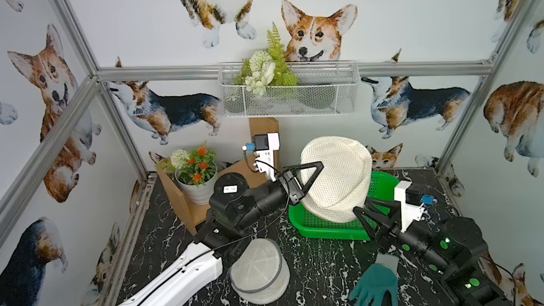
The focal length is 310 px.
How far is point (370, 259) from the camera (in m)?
0.994
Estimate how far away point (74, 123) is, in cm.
82.2
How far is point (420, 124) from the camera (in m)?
1.128
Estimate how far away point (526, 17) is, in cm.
82.9
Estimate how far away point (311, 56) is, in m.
0.936
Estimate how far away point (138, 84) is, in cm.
98.5
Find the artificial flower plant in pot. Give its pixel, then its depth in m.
(196, 166), 0.944 m
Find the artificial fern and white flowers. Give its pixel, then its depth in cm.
(263, 68), 80.7 cm
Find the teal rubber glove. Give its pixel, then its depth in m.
(380, 278), 0.950 m
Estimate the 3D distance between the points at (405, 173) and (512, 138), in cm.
38.1
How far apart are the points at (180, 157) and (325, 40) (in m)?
0.547
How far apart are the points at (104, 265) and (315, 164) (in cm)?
78.2
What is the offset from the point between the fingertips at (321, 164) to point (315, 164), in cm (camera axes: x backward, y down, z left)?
0.9, 0.0, 1.4
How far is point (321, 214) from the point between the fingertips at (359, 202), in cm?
9.7
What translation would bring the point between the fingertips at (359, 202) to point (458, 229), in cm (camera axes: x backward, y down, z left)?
14.4, 4.3, -12.6
